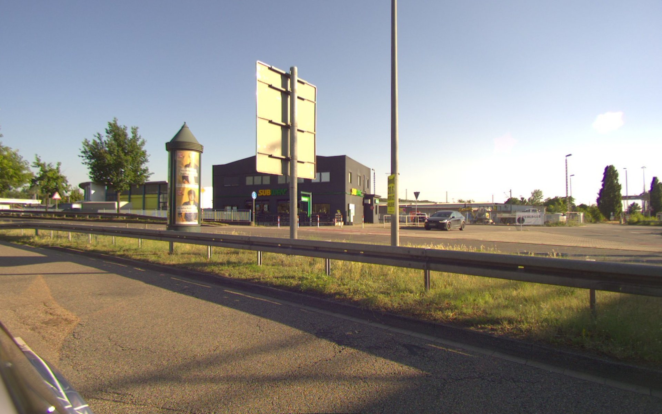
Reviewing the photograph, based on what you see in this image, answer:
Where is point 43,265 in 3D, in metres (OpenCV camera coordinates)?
(-7.83, 1.61, 9.52)

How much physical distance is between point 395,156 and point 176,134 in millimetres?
12368

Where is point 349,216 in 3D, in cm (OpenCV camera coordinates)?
(248, 112, 3635)

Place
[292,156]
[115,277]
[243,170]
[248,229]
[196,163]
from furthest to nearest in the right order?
[243,170] → [248,229] → [196,163] → [292,156] → [115,277]

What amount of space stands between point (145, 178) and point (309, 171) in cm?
3070

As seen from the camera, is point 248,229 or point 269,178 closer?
point 248,229

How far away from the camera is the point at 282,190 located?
39803 millimetres

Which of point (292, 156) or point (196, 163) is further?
point (196, 163)

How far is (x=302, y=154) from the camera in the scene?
10.9 meters

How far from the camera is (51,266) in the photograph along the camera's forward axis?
30.9 feet

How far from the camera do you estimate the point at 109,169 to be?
115 feet

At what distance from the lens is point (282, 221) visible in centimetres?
3640

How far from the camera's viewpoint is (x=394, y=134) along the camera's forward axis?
8.16 meters

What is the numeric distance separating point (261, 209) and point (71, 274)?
32.8 meters

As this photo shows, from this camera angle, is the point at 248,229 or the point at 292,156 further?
the point at 248,229

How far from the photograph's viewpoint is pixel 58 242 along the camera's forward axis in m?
14.5

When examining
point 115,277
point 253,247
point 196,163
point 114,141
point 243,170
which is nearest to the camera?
point 253,247

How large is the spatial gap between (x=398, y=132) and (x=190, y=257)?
20.9 ft

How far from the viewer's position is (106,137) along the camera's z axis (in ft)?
113

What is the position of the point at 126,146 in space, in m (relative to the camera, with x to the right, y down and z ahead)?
(-20.17, -5.81, 34.72)

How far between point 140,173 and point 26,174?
9.27m

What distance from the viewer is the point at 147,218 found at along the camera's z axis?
32.2 m

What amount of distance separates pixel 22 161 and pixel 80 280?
27.9 metres
